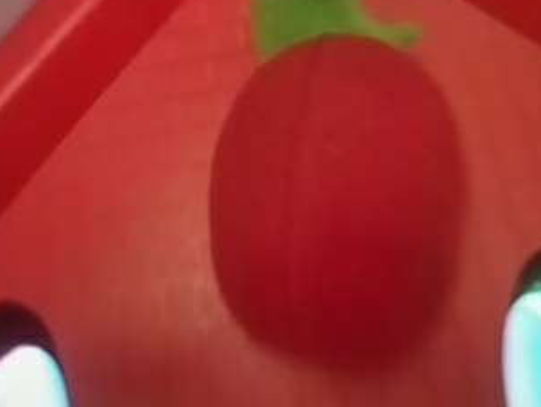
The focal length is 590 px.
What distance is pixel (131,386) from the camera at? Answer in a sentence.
Seen from the camera, pixel (131,386) lies at a depth of 120 millimeters.

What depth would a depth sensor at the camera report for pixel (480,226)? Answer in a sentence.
The camera is separated from pixel (480,226) by 122 millimeters.

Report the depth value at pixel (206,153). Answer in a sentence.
From the viewpoint of this photo, pixel (206,153) is 129 millimeters away.

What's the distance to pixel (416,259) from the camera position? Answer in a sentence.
The depth at pixel (416,259) is 118 millimeters.

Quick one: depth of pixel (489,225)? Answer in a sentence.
The camera is separated from pixel (489,225) by 122 millimeters.

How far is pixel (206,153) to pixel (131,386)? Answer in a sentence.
In the real scene, pixel (206,153) and pixel (131,386) are separated by 49 millimeters, point to point.

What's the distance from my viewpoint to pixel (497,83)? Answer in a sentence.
Pixel (497,83) lies at roughly 127 millimeters from the camera.

